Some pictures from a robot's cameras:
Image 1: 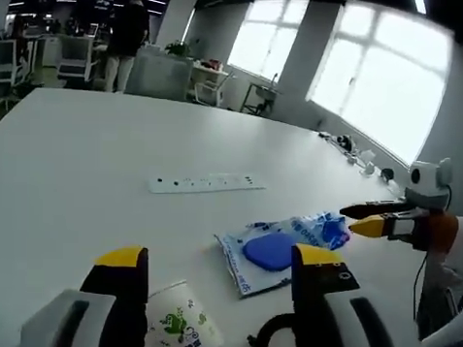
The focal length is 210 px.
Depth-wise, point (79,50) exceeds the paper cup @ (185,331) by 144.7 cm.
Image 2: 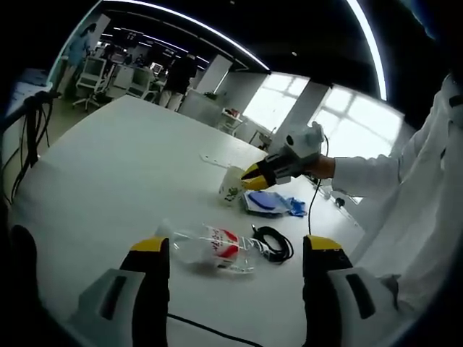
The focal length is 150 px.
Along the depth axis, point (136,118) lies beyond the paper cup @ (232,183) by 15.2 cm.
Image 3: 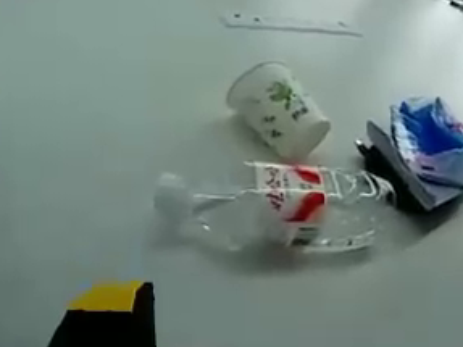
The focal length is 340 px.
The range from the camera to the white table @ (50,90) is 32.6 cm.
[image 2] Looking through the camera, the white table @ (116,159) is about 26.1 cm away.
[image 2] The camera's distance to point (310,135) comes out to 26.0 cm.
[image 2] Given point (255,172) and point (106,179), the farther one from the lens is point (255,172).
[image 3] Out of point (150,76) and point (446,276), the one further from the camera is point (150,76).
